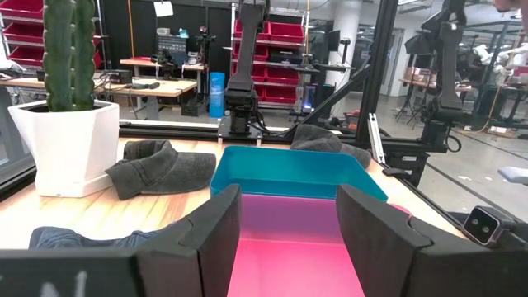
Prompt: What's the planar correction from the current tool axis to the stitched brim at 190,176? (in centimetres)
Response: left 16.0 and down 16.8

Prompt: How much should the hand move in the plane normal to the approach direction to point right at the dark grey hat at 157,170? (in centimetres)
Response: left 21.0 and down 14.3

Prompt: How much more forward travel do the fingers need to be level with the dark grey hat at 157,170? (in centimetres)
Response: 34.6

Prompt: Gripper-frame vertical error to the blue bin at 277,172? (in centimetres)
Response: down 17.1

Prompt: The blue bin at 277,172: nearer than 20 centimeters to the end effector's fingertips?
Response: no

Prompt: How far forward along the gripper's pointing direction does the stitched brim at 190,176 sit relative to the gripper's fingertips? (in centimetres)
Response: 37.5

